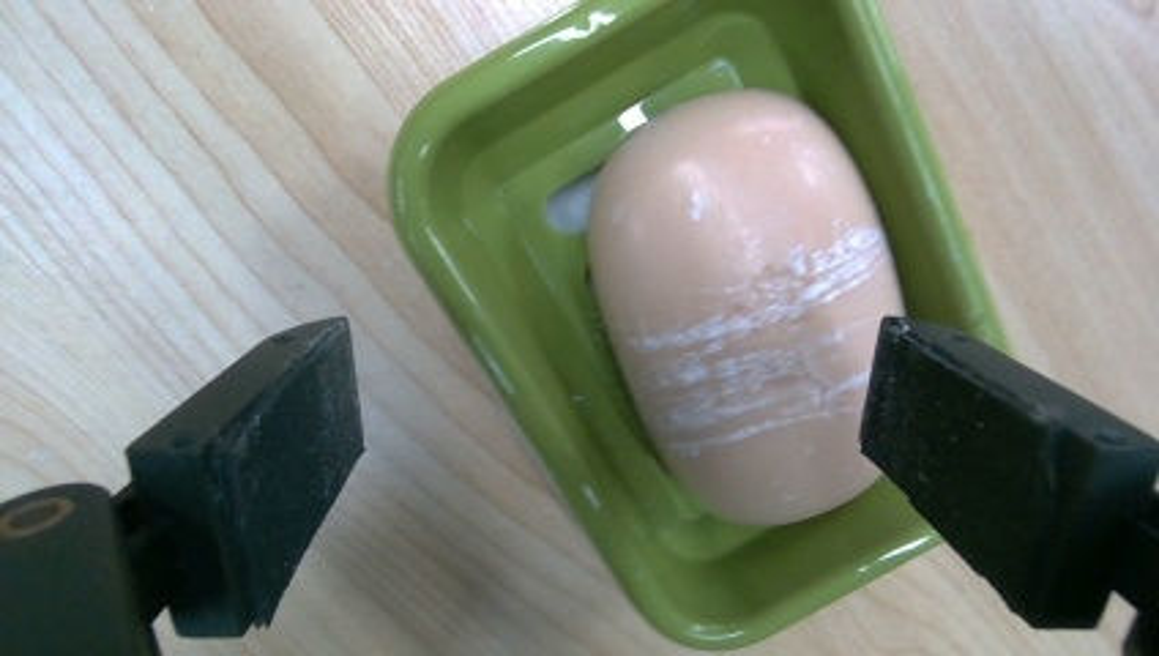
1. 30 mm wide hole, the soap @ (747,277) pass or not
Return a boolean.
false
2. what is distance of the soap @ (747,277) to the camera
109 mm
